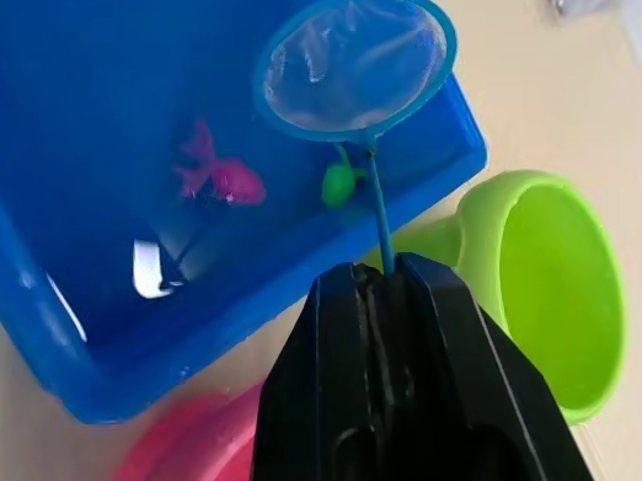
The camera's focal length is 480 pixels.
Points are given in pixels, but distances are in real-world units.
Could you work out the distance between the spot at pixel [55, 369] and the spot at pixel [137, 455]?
4.6 cm.
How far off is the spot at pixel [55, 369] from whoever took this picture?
14.0 cm.
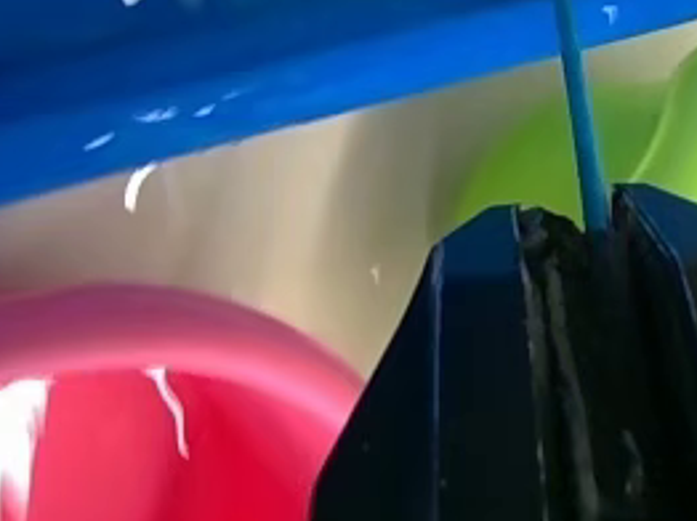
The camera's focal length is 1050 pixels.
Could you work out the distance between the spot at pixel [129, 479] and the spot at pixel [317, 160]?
7.1 cm.
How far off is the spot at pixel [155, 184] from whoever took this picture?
20.1 cm.
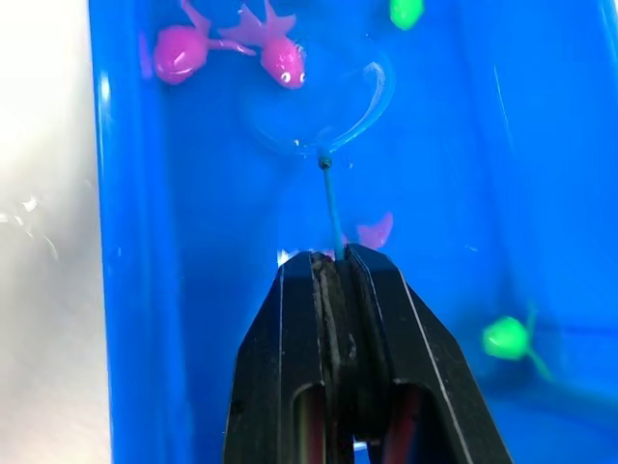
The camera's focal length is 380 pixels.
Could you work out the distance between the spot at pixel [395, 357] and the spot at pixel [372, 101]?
14.3 cm.
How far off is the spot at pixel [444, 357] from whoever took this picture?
5.9 cm.
